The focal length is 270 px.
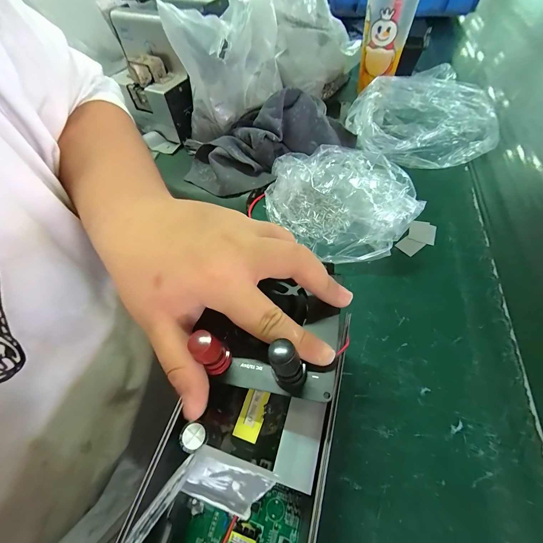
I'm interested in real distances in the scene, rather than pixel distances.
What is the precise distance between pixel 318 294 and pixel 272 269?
0.109ft

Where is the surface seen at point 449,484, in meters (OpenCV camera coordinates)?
(0.128, 0.153, 0.193)

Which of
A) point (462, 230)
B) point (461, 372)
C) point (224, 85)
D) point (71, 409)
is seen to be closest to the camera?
point (71, 409)

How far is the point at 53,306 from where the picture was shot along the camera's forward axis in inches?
7.17

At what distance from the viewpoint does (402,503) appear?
18.9cm

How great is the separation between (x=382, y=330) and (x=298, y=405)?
11.7 cm

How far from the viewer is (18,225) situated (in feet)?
0.538

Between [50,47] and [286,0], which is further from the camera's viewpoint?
[286,0]

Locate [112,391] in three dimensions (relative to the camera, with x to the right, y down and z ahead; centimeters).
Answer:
(-13.1, 9.9, 22.2)

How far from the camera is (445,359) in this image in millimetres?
242

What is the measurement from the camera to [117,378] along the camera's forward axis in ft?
0.740

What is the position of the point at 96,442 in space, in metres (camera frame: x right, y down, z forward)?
(-0.135, 0.132, 0.207)

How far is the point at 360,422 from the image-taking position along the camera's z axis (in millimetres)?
218

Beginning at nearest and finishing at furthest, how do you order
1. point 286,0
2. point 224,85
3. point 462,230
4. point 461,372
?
point 461,372, point 462,230, point 224,85, point 286,0

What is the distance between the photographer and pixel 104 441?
0.212 metres

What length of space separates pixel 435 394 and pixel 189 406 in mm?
202

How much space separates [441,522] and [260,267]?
0.699 feet

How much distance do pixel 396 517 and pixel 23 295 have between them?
11.26 inches

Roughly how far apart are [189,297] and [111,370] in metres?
0.132

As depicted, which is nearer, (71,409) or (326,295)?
(326,295)

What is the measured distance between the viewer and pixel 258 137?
0.354 metres

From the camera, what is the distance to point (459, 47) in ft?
2.323
